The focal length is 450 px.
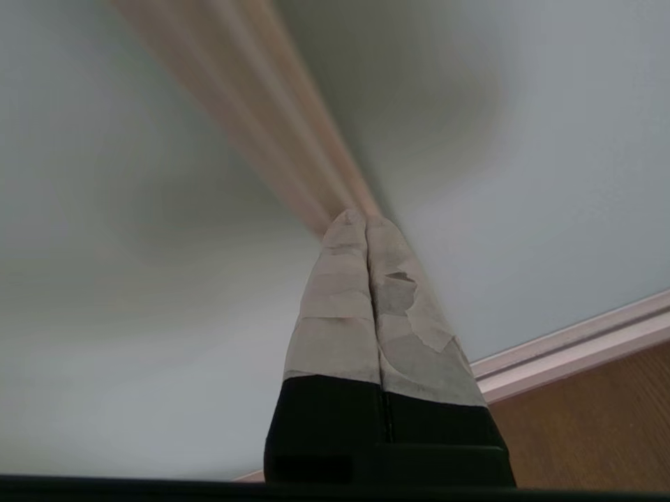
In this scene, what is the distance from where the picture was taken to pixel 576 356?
641 mm

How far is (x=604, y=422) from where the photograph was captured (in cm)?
68.7

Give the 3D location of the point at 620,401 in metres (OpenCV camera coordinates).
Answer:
(0.434, 0.229, 0.695)

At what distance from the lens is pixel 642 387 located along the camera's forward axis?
698 mm

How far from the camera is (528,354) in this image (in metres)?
0.647

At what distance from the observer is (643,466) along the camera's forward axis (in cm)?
66.0

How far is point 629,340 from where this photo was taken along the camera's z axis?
2.034ft

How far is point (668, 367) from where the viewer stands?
70.2 cm

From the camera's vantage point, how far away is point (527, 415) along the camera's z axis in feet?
2.328

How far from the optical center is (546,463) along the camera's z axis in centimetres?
68.2
